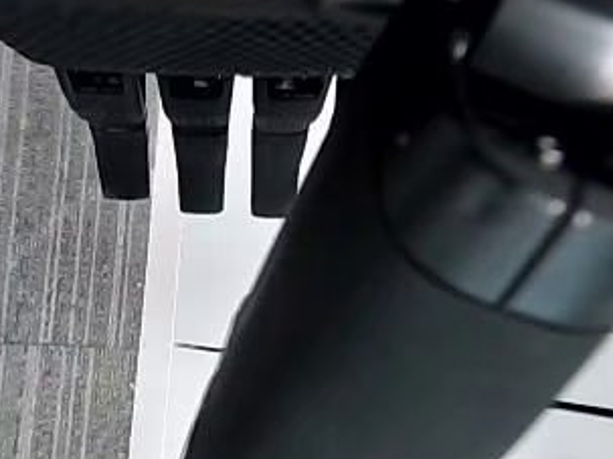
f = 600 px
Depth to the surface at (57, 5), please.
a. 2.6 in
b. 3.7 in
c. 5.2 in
a. 2.6 in
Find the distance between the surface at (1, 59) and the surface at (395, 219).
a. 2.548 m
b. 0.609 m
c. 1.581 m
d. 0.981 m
b. 0.609 m
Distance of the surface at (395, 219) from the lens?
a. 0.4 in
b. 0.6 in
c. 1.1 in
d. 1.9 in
d. 1.9 in
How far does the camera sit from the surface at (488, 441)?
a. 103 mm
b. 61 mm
b. 61 mm
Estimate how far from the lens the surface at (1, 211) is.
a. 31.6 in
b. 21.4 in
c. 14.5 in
b. 21.4 in
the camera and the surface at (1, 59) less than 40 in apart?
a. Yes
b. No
a. Yes
